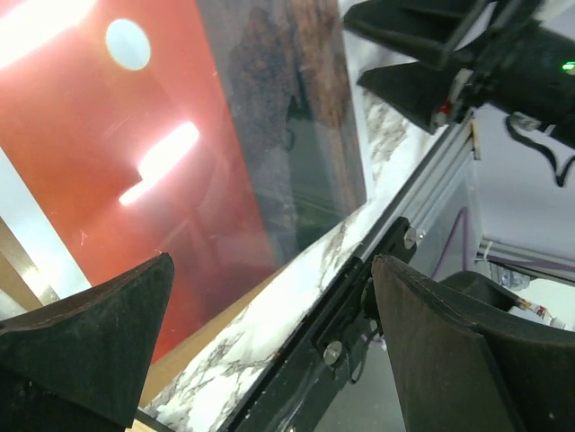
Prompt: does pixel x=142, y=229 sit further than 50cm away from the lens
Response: no

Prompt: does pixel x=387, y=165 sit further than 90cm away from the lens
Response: no

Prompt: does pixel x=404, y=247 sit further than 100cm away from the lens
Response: no

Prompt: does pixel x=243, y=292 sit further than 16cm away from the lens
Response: yes

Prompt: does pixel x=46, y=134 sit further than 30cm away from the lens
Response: no

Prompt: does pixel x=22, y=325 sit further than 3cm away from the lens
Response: yes

